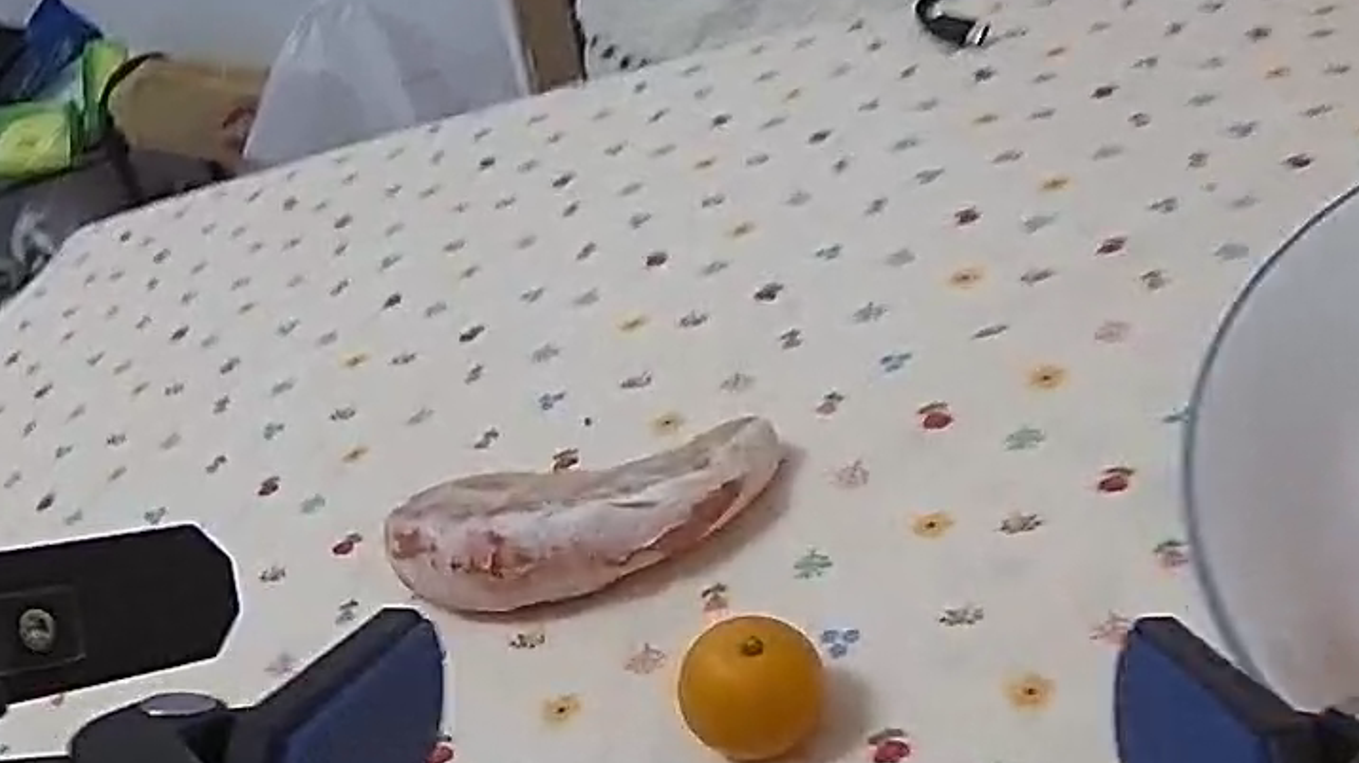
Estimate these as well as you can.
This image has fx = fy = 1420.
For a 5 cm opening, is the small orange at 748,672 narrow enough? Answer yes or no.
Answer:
yes
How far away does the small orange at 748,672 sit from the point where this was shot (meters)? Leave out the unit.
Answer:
0.228
